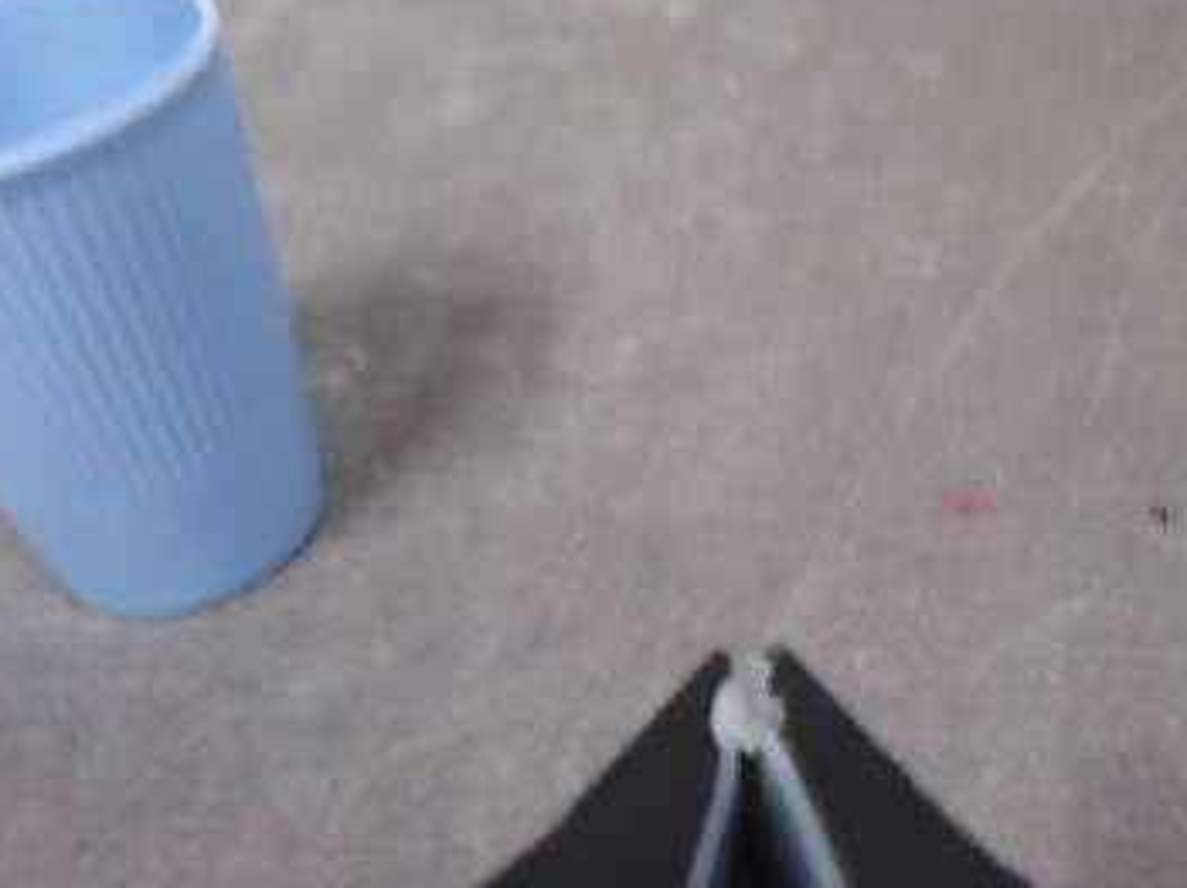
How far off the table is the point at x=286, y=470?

19 millimeters

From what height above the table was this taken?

211 millimeters

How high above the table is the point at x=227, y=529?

16 millimeters

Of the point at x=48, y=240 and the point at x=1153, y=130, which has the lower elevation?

The point at x=1153, y=130

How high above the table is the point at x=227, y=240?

73 millimeters

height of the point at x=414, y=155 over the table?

0 millimeters

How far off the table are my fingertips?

108 millimeters

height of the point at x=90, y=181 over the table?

98 millimeters

